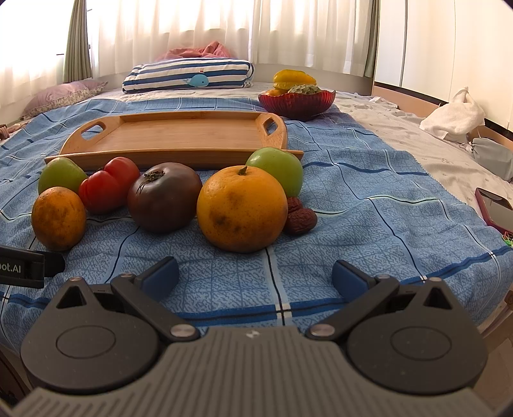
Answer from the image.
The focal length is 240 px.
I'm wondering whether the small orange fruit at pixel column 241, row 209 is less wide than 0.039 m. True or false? false
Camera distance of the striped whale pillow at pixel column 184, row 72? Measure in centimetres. about 104.6 cm
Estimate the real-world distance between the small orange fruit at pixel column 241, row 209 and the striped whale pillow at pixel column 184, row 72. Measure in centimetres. about 117.2 cm
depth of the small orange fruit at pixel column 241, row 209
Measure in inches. about 5.7 in
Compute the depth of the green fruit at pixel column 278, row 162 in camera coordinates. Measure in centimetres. about 20.8 cm
